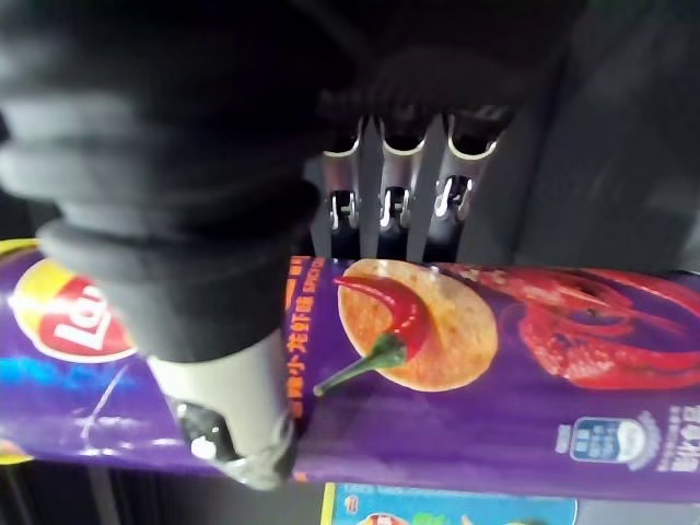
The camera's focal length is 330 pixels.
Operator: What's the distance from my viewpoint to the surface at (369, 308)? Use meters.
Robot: 0.094 m
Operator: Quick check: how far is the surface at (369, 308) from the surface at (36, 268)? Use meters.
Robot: 0.098 m
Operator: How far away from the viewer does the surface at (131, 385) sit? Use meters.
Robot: 0.089 m
